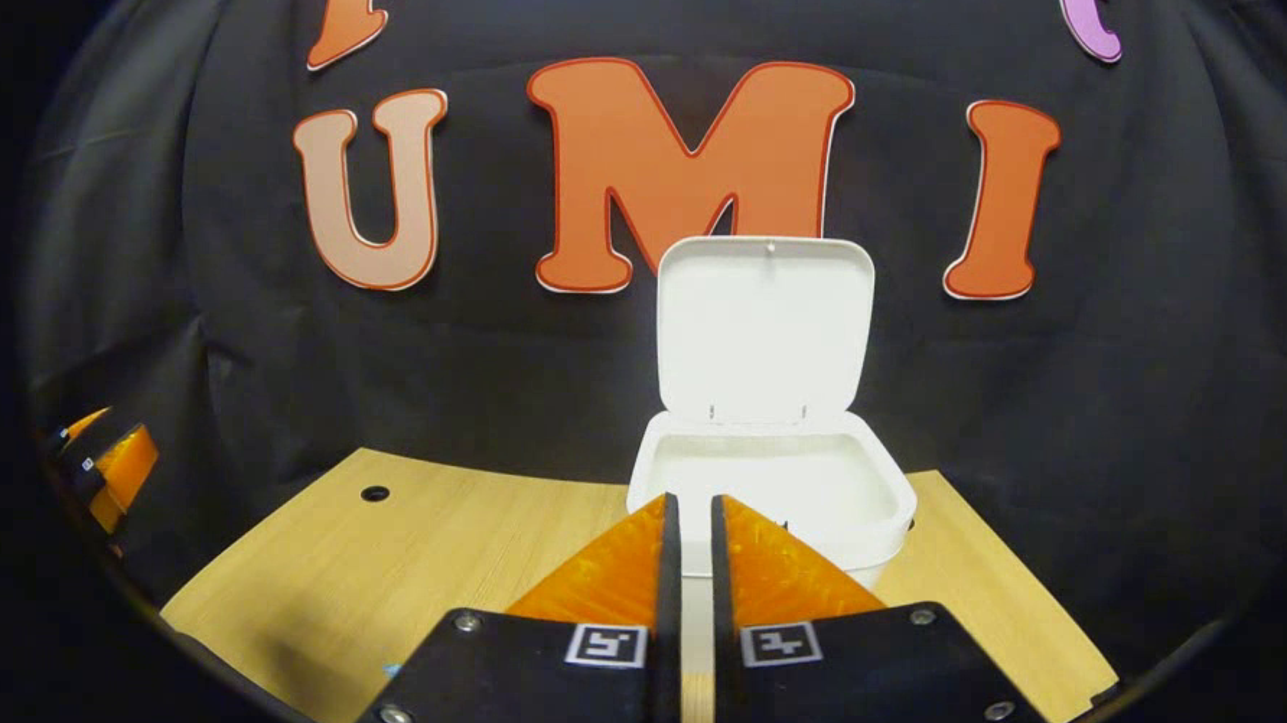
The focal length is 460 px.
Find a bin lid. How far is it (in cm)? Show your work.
Location: (762, 298)
Edges: (657, 326), (868, 334)
Size in the image = √((868 - 657)² + (334 - 326)²) = 211 px
Physical size ≈ 18.3 cm
Distance = focal length · physical size / size in the image = 460 · 18.3 / 211 = 39.9 cm
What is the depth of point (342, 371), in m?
0.570
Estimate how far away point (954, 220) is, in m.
0.475
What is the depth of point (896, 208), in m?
0.474
